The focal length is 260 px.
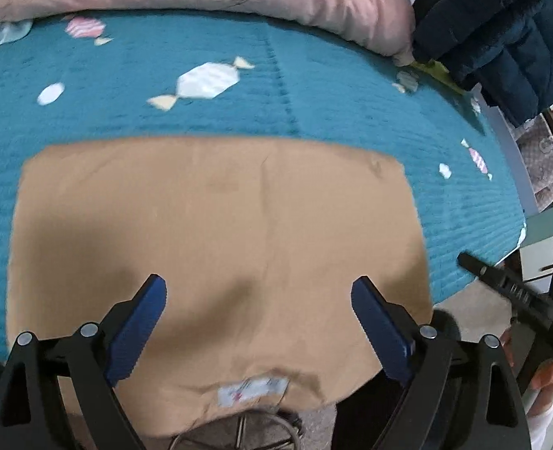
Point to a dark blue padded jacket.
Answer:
[509, 23]

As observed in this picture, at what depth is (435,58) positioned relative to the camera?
1.198 ft

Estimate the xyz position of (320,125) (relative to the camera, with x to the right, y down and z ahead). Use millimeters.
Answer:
(65, -143, 348)

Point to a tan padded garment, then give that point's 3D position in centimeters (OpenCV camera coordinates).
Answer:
(217, 240), at (-4.6, 1.2, 19.7)

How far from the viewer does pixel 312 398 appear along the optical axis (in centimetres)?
21.3

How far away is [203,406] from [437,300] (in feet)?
1.211

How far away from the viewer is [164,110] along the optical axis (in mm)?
270

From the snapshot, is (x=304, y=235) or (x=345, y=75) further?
(x=345, y=75)

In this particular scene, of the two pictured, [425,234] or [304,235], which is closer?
[304,235]

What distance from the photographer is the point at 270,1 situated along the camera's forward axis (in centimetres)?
31.5

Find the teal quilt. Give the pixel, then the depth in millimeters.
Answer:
(217, 107), 298 millimeters

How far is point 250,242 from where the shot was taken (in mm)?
204

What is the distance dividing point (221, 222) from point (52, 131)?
248mm

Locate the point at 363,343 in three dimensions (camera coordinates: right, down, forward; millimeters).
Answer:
(89, 120, 229)

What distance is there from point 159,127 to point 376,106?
14.76 inches

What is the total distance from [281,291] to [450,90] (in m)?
0.866

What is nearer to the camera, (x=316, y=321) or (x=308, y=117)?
(x=316, y=321)

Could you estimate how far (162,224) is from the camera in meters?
0.187

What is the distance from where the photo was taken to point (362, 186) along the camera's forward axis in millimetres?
253

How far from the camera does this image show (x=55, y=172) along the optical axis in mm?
160
